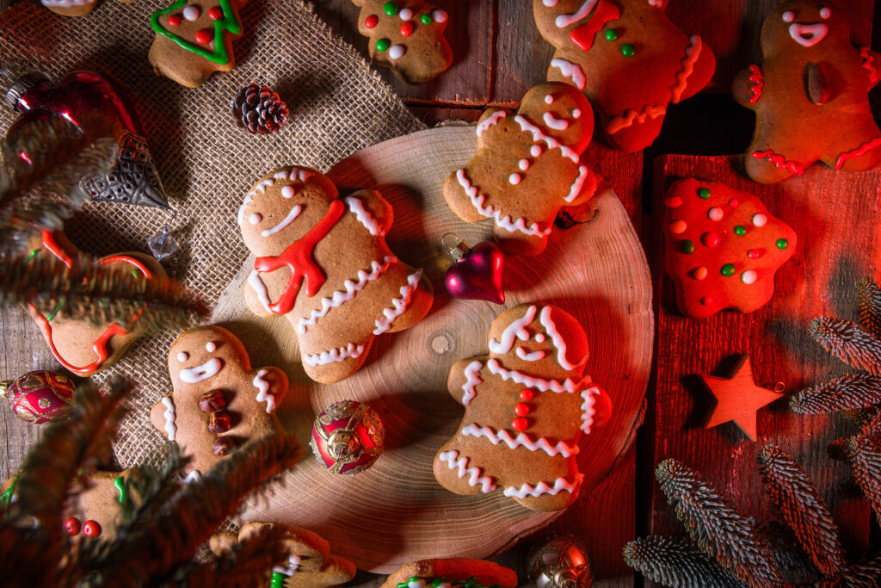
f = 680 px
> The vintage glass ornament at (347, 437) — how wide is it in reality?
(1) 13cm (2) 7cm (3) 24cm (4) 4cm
4
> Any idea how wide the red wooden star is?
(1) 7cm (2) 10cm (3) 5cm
3
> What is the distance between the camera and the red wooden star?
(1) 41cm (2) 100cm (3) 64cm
1
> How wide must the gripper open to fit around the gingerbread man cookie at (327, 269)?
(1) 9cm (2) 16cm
1
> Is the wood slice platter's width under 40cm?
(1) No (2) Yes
2
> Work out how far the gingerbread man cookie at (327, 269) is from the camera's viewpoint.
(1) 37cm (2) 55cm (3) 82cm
1
